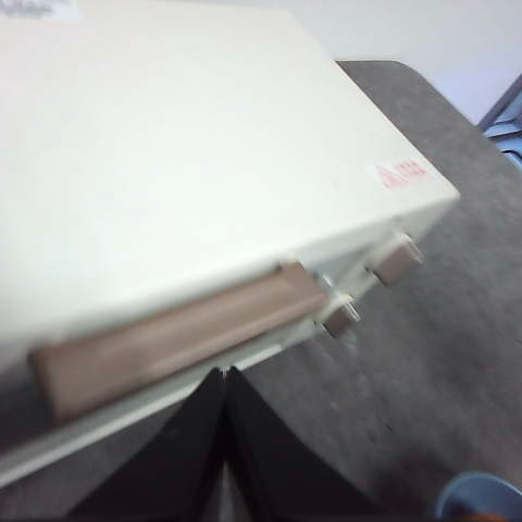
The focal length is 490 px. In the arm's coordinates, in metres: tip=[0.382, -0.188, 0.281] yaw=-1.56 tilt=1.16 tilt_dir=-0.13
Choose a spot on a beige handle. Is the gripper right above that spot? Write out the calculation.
Beige handle: pixel (179, 338)
Spot straight below the gripper: (184, 455)
Error right in the image ≈ -0.002 m
Error up in the image ≈ 0.050 m
Image right, in the arm's axes = (cos(yaw), sin(yaw)) = (cos(-1.56), sin(-1.56)) = (0.011, -1.000)
Image up, in the arm's axes = (-sin(yaw), cos(yaw)) = (1.000, 0.011)
Move = error right × image right + error up × image up = -0.002 × (0.011, -1.000) + 0.050 × (1.000, 0.011) = (0.050, 0.003) m
New position = tip + move = (0.382, -0.188) + (0.050, 0.003) = (0.432, -0.185) m
Distance to move = √(0.050² + 0.003²) = 0.050 m
Lined up (within 0.02 m)? 0.050 ≥ 0.02, so no
